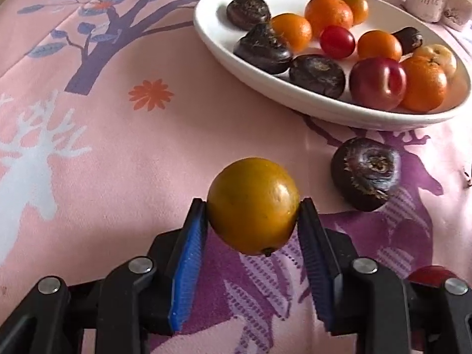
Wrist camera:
the yellow-orange citrus fruit at pixel 253,205, width 3 centimetres, roughly.
What is the distance between the camera and the pink patterned cloth at pixel 55,52? Depth: 24 centimetres.
